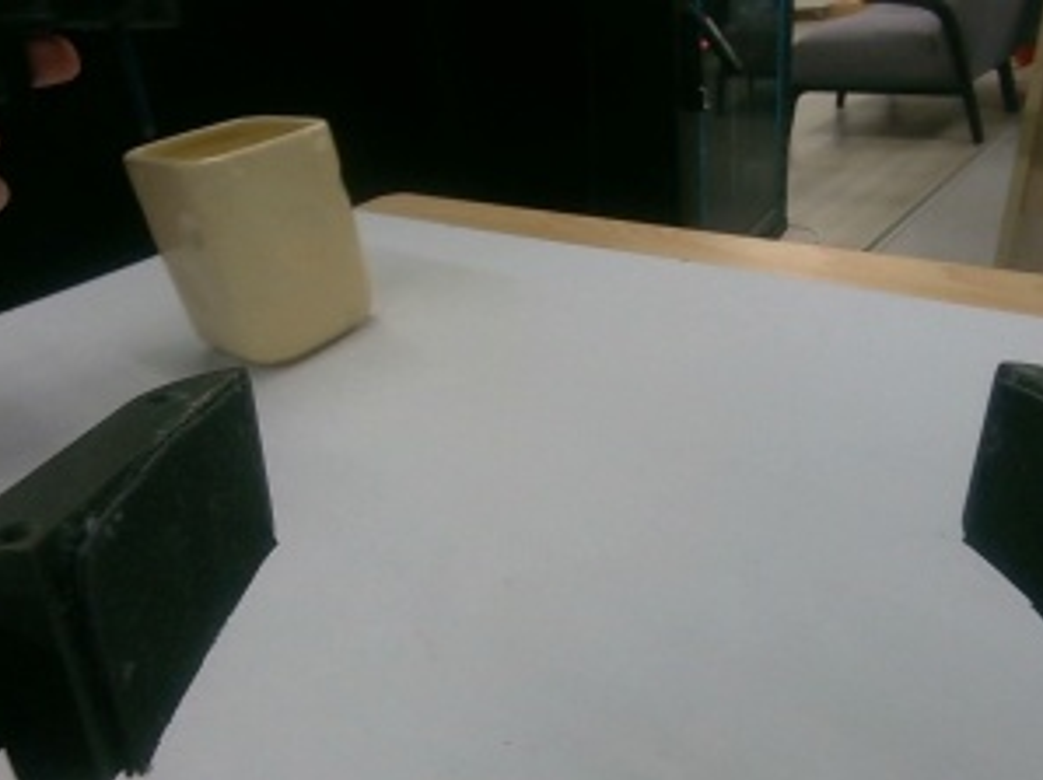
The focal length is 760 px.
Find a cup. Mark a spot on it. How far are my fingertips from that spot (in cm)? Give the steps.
Where the fingertips would meet: at (622, 463), depth ~ 11.2 cm
Cup: at (236, 183), depth ~ 35.2 cm
Ahead = object depth - fingertip depth = 35.2 - 11.2 = 24.0 cm
Right of the fingertips ~ -16.0 cm
Down from the fingertips ~ -11.6 cm
Total distance = sqrt(ahead**2 + right**2 + down**2) = sqrt(24.0**2 + (-16.0)**2 + (-11.6)**2) = 31.1 cm
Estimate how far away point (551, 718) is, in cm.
20.5
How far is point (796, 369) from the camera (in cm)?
34.2
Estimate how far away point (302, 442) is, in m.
0.341
